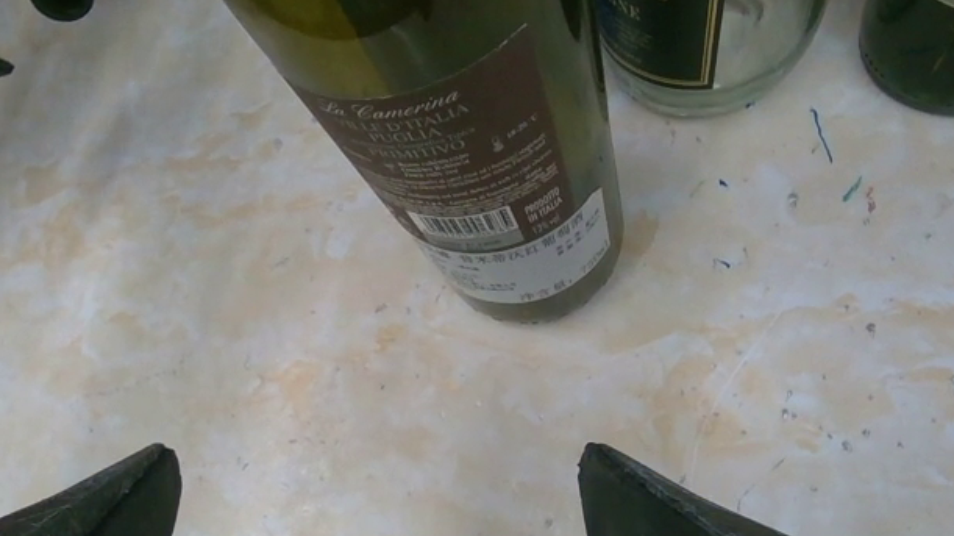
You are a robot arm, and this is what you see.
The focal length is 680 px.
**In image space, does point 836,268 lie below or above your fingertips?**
above

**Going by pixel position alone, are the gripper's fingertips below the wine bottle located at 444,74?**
yes

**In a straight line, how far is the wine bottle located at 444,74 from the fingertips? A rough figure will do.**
3 inches

